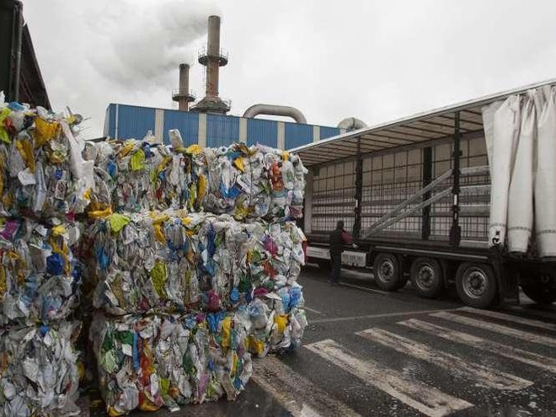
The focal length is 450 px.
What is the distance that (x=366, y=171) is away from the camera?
12.0 m

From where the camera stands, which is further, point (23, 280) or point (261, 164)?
point (261, 164)

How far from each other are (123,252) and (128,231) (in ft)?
0.55

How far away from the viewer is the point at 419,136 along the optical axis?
9.97m

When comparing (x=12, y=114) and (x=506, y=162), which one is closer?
(x=12, y=114)

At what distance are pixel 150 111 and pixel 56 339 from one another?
28412 millimetres

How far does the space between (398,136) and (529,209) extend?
4296 mm

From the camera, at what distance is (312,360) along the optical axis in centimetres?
513

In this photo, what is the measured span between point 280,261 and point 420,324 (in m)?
3.34

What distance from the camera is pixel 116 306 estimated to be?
3.46m

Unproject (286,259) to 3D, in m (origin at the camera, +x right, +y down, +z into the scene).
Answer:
(0.08, 0.53, 4.74)

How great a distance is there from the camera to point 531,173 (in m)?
6.34

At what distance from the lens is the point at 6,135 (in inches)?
119

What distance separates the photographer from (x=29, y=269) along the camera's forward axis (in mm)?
3103

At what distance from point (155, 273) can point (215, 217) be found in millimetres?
761

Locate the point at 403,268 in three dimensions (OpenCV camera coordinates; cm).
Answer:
(274, 131, 989)

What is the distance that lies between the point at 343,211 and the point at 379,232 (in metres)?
2.02

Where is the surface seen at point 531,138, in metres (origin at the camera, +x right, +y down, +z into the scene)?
(3.57, -0.99, 6.38)

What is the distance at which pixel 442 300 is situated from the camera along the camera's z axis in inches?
357

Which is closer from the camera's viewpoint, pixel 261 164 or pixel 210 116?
pixel 261 164

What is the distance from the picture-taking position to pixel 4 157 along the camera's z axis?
3.05 m

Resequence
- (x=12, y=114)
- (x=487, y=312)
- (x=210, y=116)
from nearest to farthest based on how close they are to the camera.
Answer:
(x=12, y=114), (x=487, y=312), (x=210, y=116)

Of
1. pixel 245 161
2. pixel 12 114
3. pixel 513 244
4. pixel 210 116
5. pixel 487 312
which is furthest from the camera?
pixel 210 116
